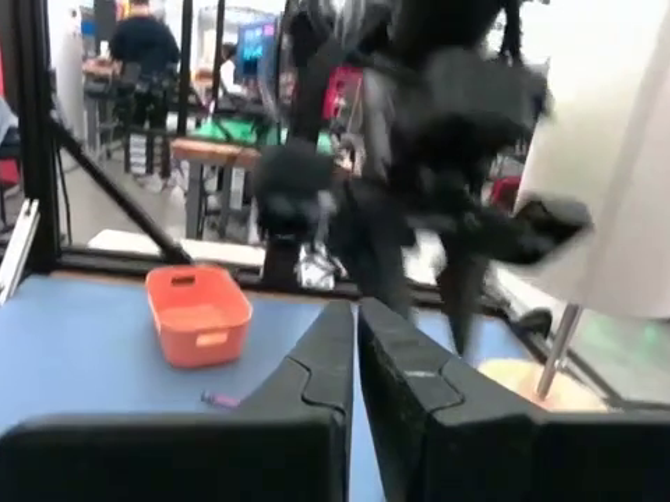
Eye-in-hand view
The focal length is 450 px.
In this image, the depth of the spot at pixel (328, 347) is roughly 8 centimetres.
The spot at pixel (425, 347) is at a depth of 8 centimetres.
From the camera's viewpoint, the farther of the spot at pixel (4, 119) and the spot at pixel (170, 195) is the spot at pixel (170, 195).
